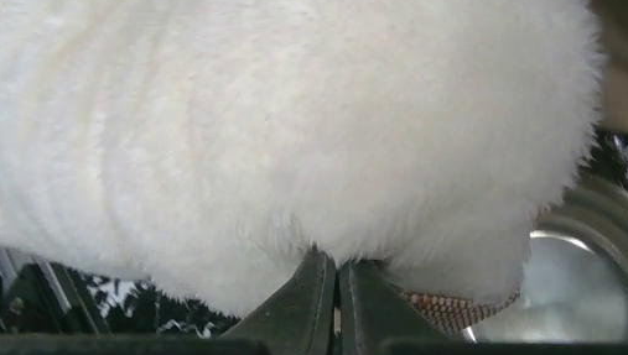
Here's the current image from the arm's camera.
Operator: What's the distance to pixel [501, 105] from the camera position? Answer in mm. Roughly is fine. Don't use digits.
Robot: one hundred twenty-two millimetres
Operator: Range to pixel [126, 323]? Answer in mm. Roughly is fine. Don't use digits.
Robot: four hundred thirty-four millimetres
Operator: Pixel [384, 126] nearer to the lens than pixel [56, 111]? (yes/no)
Robot: yes
